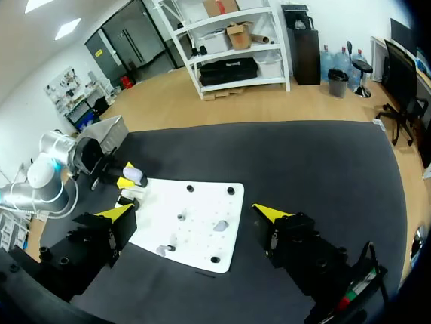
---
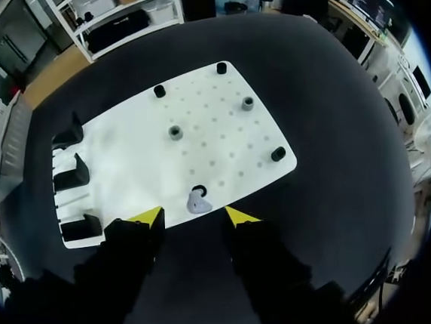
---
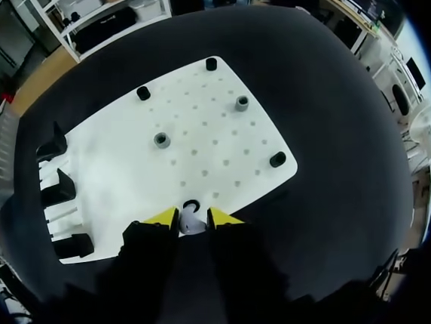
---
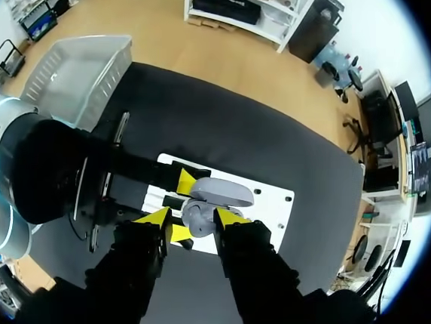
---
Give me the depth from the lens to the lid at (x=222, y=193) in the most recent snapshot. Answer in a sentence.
The camera is 10.9cm from the lid at (x=222, y=193) in the most recent snapshot.

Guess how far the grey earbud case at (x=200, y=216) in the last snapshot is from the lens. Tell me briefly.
Depth: 11.5cm.

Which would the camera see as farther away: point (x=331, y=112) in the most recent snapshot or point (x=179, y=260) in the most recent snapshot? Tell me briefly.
That would be point (x=331, y=112) in the most recent snapshot.

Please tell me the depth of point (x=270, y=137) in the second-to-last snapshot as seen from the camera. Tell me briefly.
I'd estimate 14.1cm.

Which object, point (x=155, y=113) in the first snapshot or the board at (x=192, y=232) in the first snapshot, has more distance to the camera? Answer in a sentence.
Point (x=155, y=113) in the first snapshot is the more distant one.

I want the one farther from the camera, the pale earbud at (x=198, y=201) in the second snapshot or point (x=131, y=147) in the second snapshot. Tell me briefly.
Point (x=131, y=147) in the second snapshot.

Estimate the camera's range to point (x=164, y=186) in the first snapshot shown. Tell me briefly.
That's 33.5cm.

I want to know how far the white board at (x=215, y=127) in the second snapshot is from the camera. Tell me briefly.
That's 15.7cm.

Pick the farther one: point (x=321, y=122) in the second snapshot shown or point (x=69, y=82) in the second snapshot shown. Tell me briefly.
Point (x=69, y=82) in the second snapshot shown is farther.

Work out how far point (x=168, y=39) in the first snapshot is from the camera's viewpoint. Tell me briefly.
282.7cm, roughly.

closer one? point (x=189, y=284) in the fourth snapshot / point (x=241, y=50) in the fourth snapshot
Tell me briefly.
Point (x=189, y=284) in the fourth snapshot is nearer.

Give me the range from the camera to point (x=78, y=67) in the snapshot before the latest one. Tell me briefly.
I'd estimate 17.6cm.

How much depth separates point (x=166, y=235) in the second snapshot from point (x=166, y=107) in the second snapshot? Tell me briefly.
By about 2.9cm.

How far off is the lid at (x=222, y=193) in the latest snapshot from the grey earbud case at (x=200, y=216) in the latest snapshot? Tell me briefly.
About 2.5cm, straight-line.

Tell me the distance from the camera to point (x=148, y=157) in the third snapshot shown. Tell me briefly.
The depth is 13.3cm.

